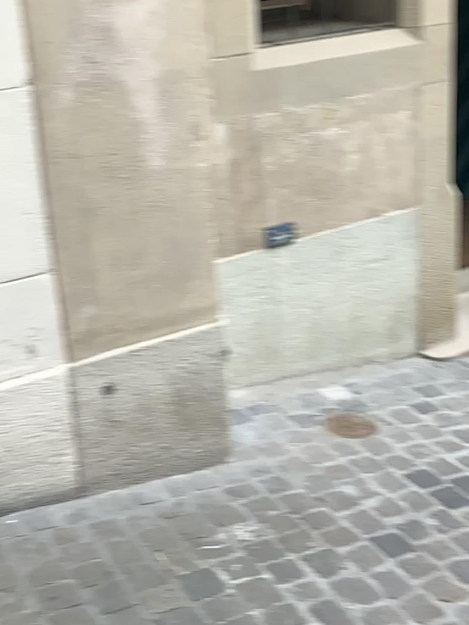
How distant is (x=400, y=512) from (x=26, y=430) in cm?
104

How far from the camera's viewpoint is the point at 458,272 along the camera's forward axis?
4415 millimetres

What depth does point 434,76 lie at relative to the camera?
11.7ft

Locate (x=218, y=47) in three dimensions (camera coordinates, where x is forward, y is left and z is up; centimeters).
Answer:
(303, 5, 80)

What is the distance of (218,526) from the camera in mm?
2765

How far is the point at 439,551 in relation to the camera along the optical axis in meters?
2.72

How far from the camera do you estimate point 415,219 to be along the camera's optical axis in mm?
3722

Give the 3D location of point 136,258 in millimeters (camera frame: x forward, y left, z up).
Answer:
(2709, 257, 143)

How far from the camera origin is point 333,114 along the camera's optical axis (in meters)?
3.38

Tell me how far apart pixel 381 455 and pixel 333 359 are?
0.61 metres

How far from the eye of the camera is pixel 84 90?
8.20ft

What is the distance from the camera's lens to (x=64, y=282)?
264 cm

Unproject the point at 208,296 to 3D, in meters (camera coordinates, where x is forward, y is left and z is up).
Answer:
(2.85, 0.07, 0.04)

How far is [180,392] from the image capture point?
2.89 meters
